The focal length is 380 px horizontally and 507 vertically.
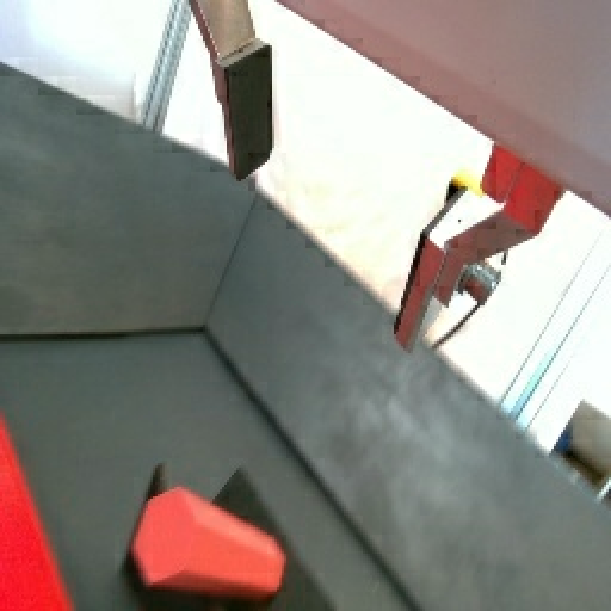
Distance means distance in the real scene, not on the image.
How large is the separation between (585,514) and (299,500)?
305 mm

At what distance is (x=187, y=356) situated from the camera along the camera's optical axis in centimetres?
48.8

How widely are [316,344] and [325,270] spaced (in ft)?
0.320

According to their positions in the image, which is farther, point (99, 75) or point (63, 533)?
point (99, 75)

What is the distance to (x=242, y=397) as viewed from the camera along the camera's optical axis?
488 millimetres

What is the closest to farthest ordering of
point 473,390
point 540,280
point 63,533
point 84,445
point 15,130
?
point 63,533, point 84,445, point 15,130, point 473,390, point 540,280

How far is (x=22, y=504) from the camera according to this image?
211 millimetres

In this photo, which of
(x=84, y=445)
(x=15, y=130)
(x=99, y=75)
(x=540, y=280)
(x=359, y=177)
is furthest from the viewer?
(x=99, y=75)

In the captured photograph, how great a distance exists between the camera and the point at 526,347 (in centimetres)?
52.0

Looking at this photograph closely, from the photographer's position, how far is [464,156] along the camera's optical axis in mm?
561

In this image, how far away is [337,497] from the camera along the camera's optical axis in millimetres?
423

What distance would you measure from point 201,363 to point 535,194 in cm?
45.6

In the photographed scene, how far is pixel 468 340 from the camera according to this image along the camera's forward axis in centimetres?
56.2

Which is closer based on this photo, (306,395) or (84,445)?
(84,445)

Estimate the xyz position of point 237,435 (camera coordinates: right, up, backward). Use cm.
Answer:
(-7.0, -11.0, -42.9)

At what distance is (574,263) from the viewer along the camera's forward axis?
0.492 m

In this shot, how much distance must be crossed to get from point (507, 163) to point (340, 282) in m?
0.472

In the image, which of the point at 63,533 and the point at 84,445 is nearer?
the point at 63,533

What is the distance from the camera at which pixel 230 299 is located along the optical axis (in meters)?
0.561

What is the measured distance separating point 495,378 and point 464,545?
0.709 ft

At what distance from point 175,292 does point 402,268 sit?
356 millimetres

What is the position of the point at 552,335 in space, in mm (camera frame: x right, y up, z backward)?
(338, -27, -492)

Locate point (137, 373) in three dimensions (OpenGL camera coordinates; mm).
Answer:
(-180, -55, -416)
